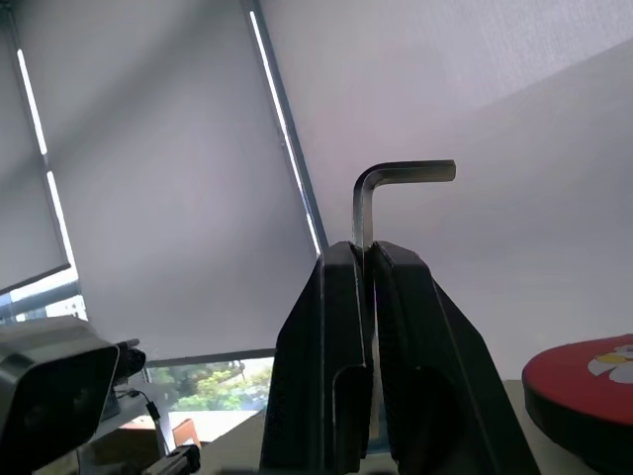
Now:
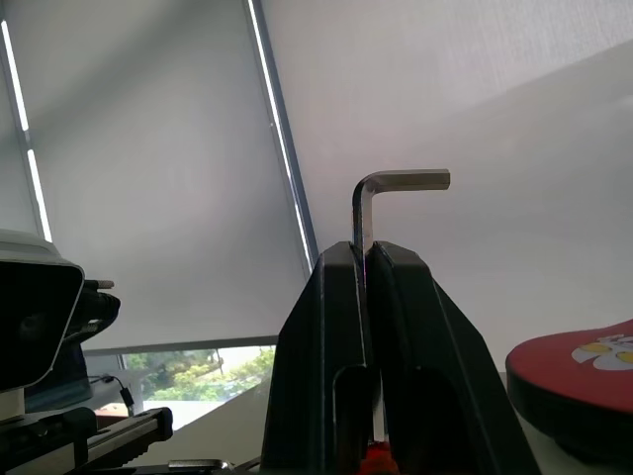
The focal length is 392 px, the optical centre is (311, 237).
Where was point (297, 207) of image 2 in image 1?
[309, 217]
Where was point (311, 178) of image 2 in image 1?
[321, 190]
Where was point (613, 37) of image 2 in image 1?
[619, 39]
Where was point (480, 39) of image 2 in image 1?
[483, 46]
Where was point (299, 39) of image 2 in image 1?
[303, 53]
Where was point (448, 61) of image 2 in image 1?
[452, 70]
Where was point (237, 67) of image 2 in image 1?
[244, 84]
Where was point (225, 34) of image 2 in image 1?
[230, 52]
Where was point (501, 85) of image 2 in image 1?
[507, 92]
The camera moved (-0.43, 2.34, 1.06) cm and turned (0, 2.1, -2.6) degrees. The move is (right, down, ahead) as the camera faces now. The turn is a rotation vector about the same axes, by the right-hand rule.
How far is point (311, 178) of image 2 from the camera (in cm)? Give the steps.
In image 1: (321, 190)
Lens distortion: small
With the camera's turn undone = (321, 190) rotated by (0, -2.1, 2.6) degrees = (309, 190)
Parallax in y = 190 - 178 = 12 px
Pixels from centre = 190 - 237 = -47 px
Depth = (focal length × move down - pixels from centre × move ahead) / parallax = (392 × 2.34 - (-47) × 1.06) / 12 = (917.28 - (-49.82)) / 12 = 967.1 / 12 = 80.6 cm
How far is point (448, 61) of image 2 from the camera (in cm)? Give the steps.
In image 1: (452, 70)
Lens distortion: small
With the camera's turn undone = (452, 70) rotated by (0, -2.1, 2.6) degrees = (443, 78)
Parallax in y = 78 - 61 = 17 px
Pixels from centre = 78 - 237 = -159 px
Depth = (focal length × move down - pixels from centre × move ahead) / parallax = (392 × 2.34 - (-159) × 1.06) / 17 = (917.28 - (-168.54)) / 17 = 1085.82 / 17 = 63.9 cm
